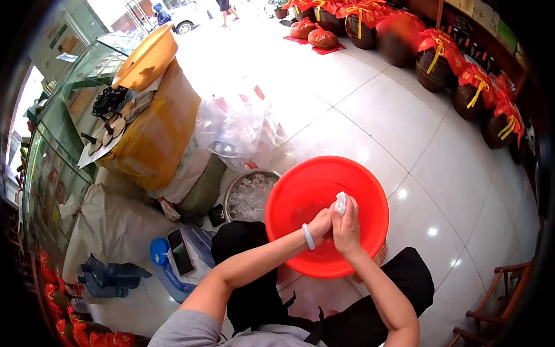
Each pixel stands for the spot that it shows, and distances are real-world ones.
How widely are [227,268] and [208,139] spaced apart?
63.6 centimetres

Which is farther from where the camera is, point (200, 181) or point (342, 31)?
point (342, 31)

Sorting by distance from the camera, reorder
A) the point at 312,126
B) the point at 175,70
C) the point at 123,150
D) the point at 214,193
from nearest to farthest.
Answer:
the point at 123,150, the point at 175,70, the point at 214,193, the point at 312,126

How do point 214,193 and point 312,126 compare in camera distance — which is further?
point 312,126

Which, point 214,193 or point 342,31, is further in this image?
point 342,31

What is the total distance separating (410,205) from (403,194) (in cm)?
6.4

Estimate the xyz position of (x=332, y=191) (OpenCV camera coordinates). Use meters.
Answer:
(0.246, 0.080, 0.784)

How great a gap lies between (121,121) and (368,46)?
1654mm

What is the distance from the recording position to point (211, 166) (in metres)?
0.841

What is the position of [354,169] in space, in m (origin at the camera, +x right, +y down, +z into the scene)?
(0.234, -0.012, 0.515)

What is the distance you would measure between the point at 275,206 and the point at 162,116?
0.480 m

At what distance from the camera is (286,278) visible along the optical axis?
678mm

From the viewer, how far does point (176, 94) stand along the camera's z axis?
532mm

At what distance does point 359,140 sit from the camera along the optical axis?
0.885 meters

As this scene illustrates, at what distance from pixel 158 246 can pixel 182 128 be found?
0.451m

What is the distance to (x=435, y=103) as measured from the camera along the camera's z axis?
81.2 cm

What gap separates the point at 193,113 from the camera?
2.174ft

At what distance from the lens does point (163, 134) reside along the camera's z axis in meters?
0.505

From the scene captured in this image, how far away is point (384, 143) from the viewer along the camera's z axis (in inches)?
33.19

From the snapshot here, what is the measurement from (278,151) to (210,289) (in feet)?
2.577

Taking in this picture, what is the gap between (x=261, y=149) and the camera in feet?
2.692

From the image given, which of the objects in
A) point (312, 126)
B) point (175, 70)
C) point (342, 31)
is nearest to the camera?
point (175, 70)

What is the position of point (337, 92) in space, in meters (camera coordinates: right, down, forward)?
(0.379, -0.510, 1.007)
